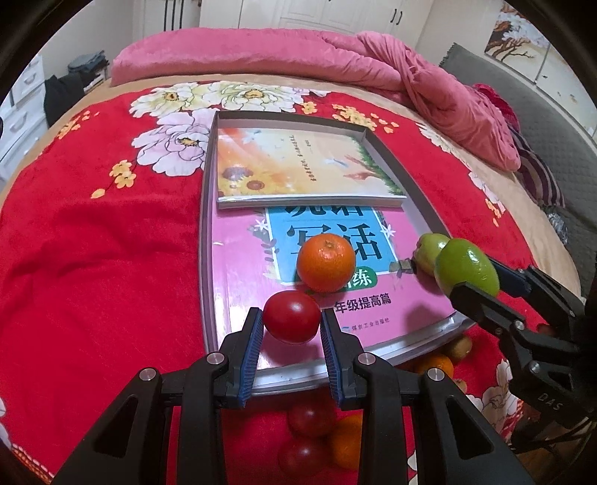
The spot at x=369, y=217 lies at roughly 222mm from the camera.
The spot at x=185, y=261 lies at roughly 158mm from the camera.
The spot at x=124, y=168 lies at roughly 182mm from the camera.
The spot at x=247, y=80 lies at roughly 425mm from the camera.
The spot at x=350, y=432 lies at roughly 104mm from the camera.
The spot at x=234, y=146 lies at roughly 230mm from the camera.
